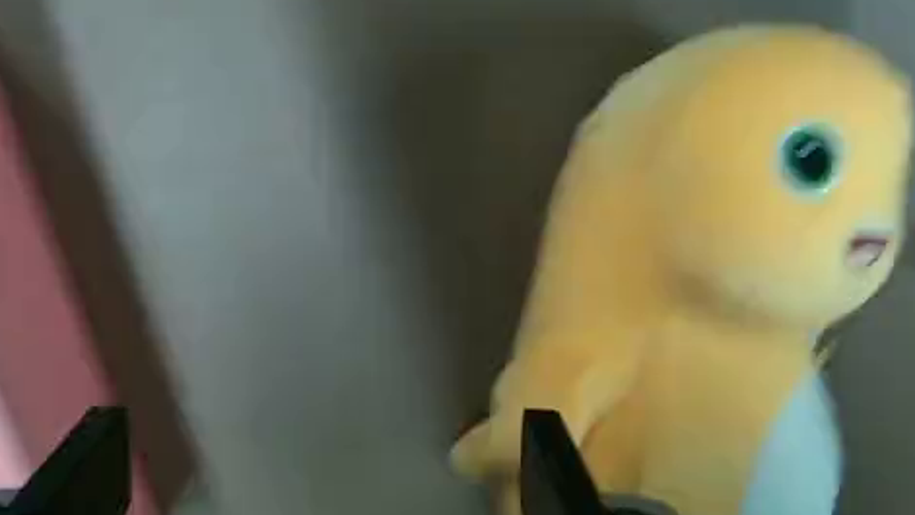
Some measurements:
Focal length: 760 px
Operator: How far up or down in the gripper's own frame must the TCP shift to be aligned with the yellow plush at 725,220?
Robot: up by 2.8 cm
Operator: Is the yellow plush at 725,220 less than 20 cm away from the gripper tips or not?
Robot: yes
